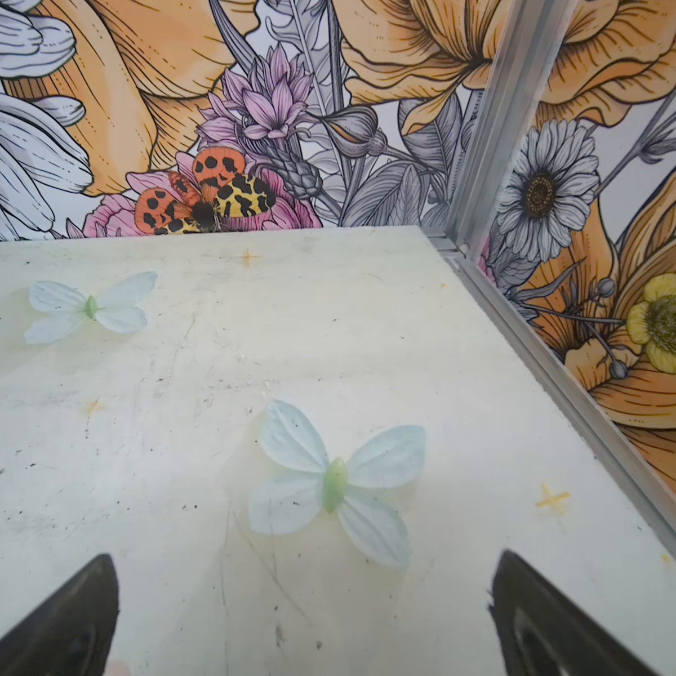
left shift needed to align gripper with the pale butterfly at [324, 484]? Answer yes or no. No
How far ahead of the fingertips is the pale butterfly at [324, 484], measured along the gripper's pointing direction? To be level with the pale butterfly at [324, 484], the gripper must still advance 10.1 centimetres.
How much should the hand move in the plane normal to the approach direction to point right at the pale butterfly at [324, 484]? To center the pale butterfly at [324, 484] on the tool axis, the gripper moves 1.3 centimetres right and 7.0 centimetres down.
